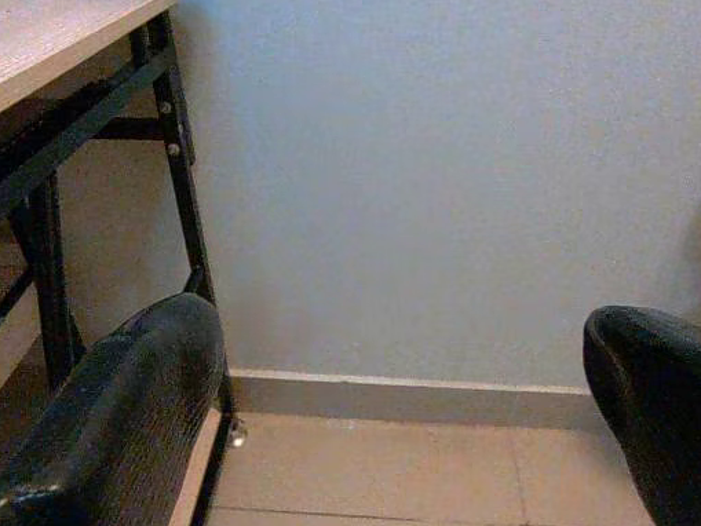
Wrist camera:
[INFO] the black desk leg at (183, 179) to point (132, 10) depth separation: 199 mm
[INFO] the blue wall at (473, 152) camera distance: 688 mm
[INFO] point (690, 77) vs point (624, 288) nearer camera: Point (690, 77)
[INFO] distance from camera to point (456, 146): 686 mm
[INFO] point-to-point distance the black desk leg at (183, 179)–the blue wall at (473, 152): 353 mm
[INFO] distance between point (105, 99) and point (624, 288): 695 mm
[INFO] depth of point (518, 110): 655 mm
[INFO] point (171, 48) minus point (105, 99) depth: 122 mm
